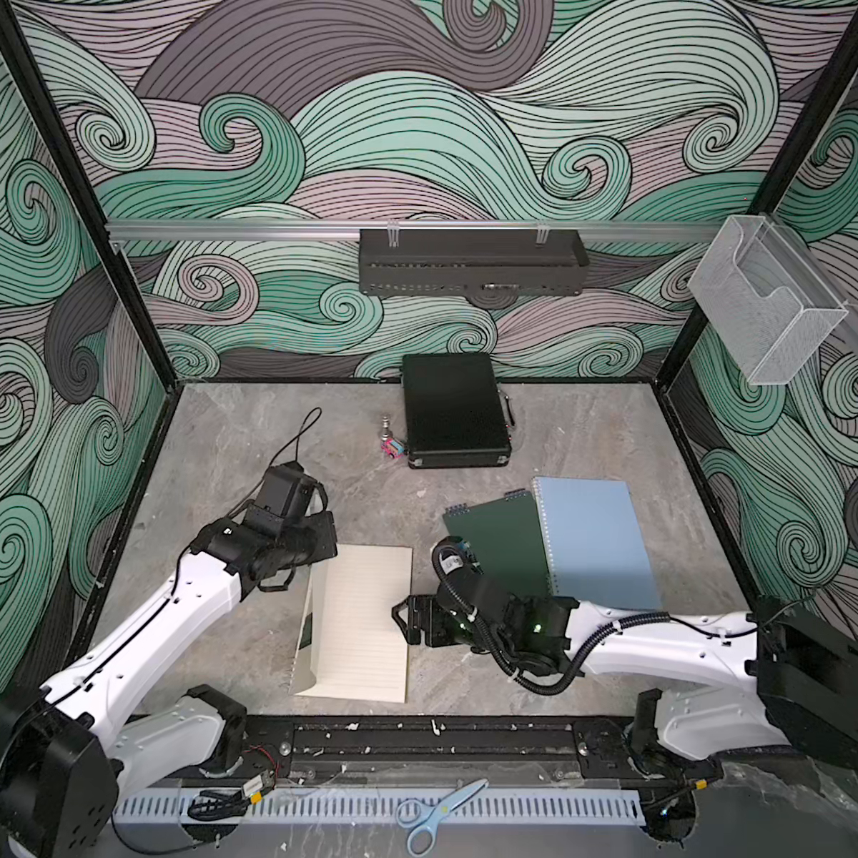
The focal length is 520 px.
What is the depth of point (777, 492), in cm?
92.3
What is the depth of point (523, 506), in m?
1.02
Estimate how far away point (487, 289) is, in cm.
92.6
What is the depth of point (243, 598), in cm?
56.1
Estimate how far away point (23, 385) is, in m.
0.79
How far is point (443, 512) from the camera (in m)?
1.01
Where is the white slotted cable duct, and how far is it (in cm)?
(613, 804), 71.0 cm
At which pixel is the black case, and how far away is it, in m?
(452, 404), 1.118 m
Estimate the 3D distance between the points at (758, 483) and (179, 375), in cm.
126.6
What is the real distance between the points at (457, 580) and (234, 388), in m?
0.80
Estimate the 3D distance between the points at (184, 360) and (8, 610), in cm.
64.6
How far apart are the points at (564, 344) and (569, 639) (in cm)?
80.6
